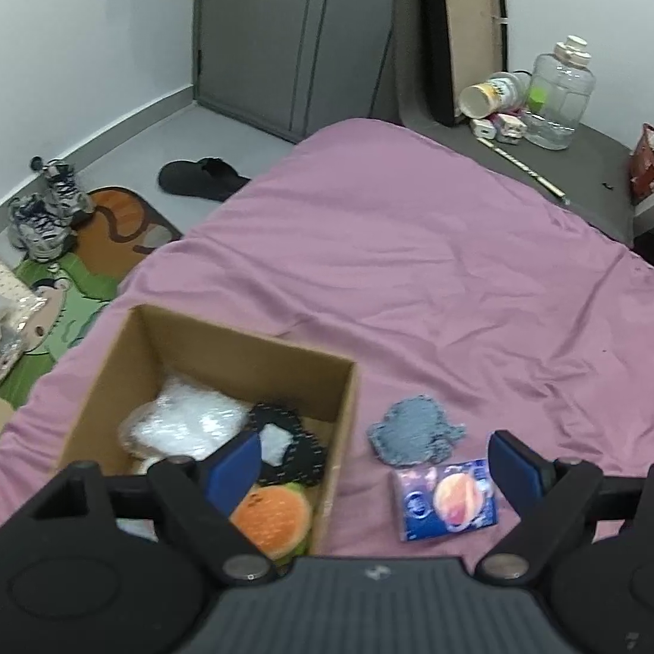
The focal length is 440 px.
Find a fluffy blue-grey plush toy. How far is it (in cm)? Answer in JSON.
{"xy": [415, 433], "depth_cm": 31.7}
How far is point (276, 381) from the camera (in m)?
0.291
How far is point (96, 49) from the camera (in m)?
0.869
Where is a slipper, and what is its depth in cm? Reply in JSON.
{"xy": [207, 178], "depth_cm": 104.4}
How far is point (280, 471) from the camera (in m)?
0.284
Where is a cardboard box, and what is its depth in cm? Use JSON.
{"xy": [158, 342], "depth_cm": 28.3}
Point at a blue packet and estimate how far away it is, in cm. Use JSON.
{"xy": [439, 500], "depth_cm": 29.2}
